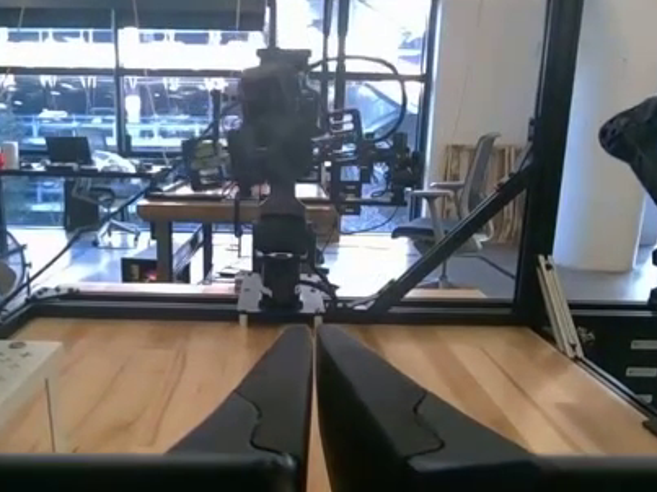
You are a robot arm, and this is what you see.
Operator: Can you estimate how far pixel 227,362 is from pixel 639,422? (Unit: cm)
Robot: Roughly 42.9 centimetres.
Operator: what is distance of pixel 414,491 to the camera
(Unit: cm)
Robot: 5.5 centimetres, roughly.
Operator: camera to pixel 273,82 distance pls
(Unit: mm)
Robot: 526 millimetres.
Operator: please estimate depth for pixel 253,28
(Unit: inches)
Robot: Somewhere near 156.5 inches.
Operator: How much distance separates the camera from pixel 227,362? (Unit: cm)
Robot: Estimated at 61.6 centimetres.
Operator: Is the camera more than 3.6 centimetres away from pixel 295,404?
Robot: Yes
